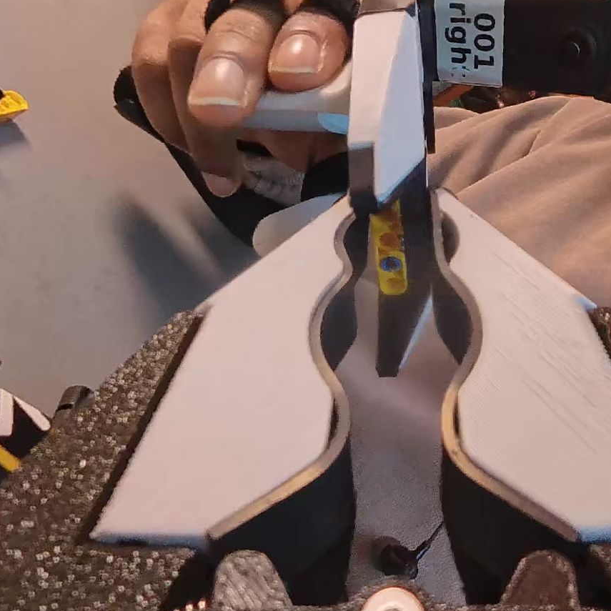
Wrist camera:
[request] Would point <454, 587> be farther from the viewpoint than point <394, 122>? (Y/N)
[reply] Y
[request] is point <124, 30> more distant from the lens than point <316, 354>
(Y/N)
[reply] Y
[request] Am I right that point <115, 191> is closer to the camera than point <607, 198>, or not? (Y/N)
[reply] Y
